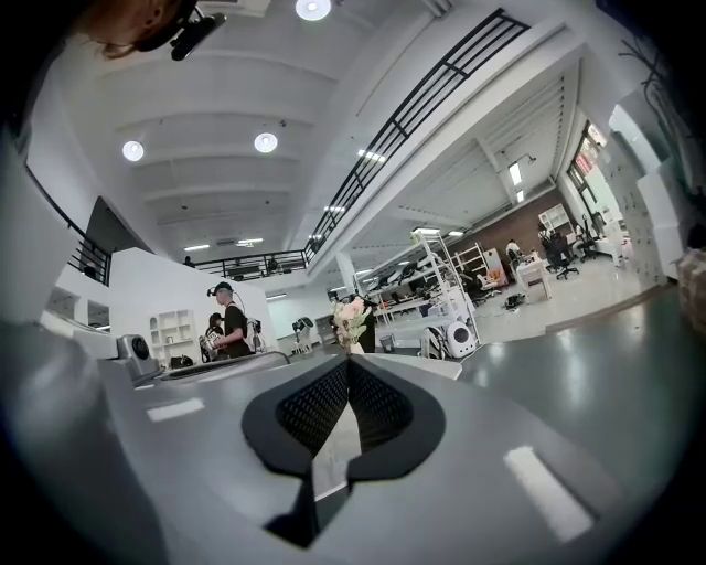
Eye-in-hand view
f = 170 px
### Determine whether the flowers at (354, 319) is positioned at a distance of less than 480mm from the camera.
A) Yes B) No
B)

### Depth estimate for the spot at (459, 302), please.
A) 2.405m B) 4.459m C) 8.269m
A)

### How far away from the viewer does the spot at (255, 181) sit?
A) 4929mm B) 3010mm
A)

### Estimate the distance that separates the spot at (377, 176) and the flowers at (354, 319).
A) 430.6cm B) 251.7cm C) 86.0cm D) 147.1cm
B)

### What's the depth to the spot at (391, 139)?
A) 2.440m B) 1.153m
A)

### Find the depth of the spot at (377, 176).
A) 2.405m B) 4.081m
A)

